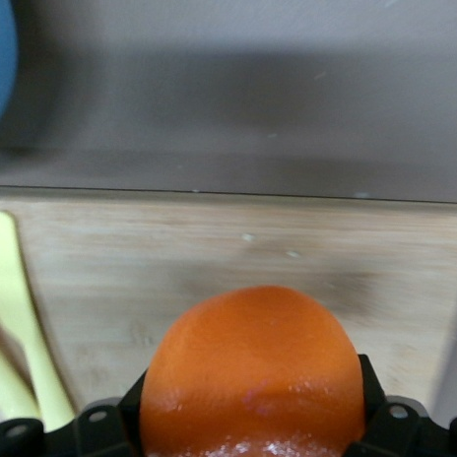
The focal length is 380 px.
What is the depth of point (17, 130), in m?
0.177
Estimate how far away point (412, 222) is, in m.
0.185
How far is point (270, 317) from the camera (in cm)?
12.3
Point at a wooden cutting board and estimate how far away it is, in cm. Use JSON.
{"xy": [119, 262], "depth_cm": 19.5}
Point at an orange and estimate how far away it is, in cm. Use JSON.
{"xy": [255, 372], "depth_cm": 10.9}
